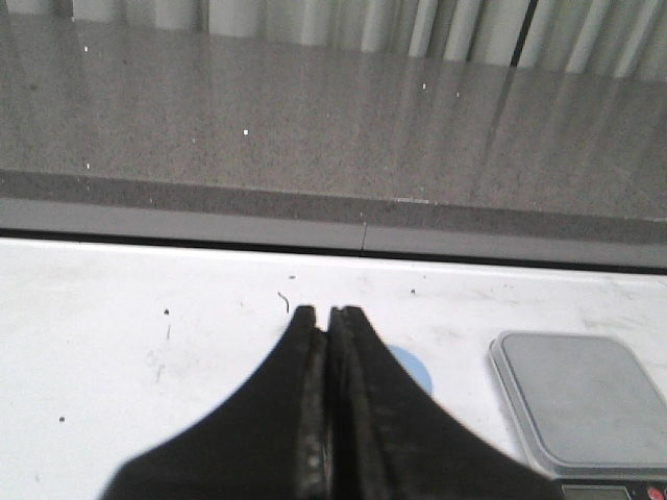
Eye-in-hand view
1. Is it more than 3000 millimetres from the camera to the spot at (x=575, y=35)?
no
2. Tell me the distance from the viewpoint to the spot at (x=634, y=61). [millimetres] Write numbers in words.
one thousand one hundred sixty-seven millimetres
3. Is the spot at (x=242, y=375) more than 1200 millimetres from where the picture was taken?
no
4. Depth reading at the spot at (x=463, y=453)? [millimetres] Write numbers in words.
sixty-six millimetres
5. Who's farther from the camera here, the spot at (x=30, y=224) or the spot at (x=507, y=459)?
the spot at (x=30, y=224)
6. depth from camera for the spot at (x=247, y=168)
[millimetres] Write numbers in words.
six hundred twenty-one millimetres
